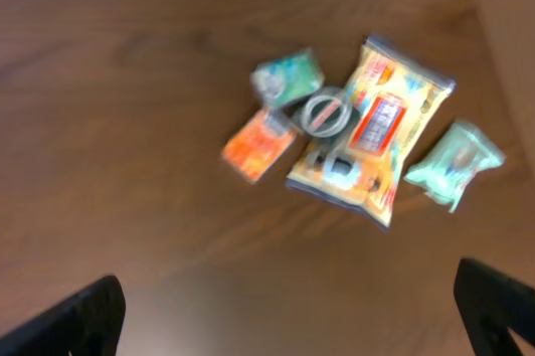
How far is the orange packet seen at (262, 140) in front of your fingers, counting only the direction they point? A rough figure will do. 0.29 meters
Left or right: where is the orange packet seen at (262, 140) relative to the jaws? Left
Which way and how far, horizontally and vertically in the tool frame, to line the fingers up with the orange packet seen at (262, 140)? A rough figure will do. Left: 0.02 meters, down: 0.05 meters
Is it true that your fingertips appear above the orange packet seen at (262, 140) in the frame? No
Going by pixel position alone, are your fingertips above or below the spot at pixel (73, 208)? Below
